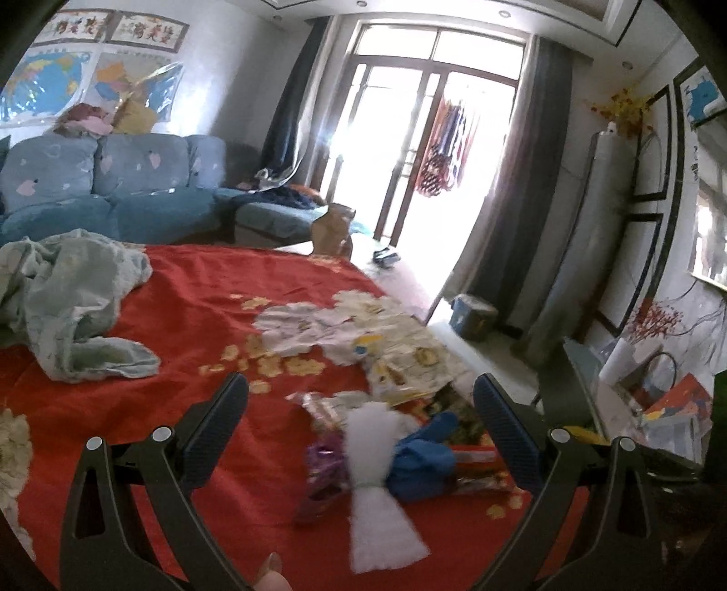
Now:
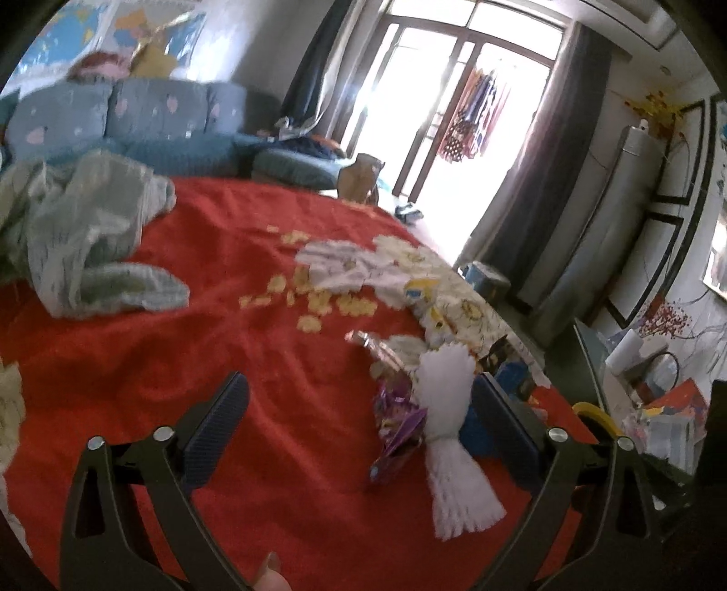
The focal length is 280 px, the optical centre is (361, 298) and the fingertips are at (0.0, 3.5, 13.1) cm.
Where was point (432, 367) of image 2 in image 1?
[356, 425]
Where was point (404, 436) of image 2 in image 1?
[322, 485]
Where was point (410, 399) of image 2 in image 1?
[341, 451]
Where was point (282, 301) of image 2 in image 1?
[235, 367]
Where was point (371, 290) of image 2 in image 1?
[320, 351]
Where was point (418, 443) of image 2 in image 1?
[342, 490]
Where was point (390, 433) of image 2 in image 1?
[316, 481]
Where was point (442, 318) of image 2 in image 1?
[386, 371]
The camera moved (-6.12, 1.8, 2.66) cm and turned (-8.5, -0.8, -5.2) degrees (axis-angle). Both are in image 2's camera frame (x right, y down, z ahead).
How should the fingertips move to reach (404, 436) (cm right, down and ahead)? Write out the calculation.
In image 1: (322, 485)
Lens distortion: too large to triangulate
Depth ≈ 15.5 cm
Right of the camera ≈ 2.6 cm
Down from the camera ≈ 8.4 cm
Offset = (right, down, depth) - fingertips = (2.6, 8.4, 15.5) - (0.0, 3.5, 13.1) = (2.6, 4.9, 2.4) cm
Between the fingers? no
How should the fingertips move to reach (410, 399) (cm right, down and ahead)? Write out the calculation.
In image 1: (341, 451)
Lens distortion: too large to triangulate
Depth ≈ 18.9 cm
Right of the camera ≈ 3.5 cm
Down from the camera ≈ 7.2 cm
Offset = (right, down, depth) - fingertips = (3.5, 7.2, 18.9) - (0.0, 3.5, 13.1) = (3.5, 3.7, 5.8) cm
Between the fingers? no
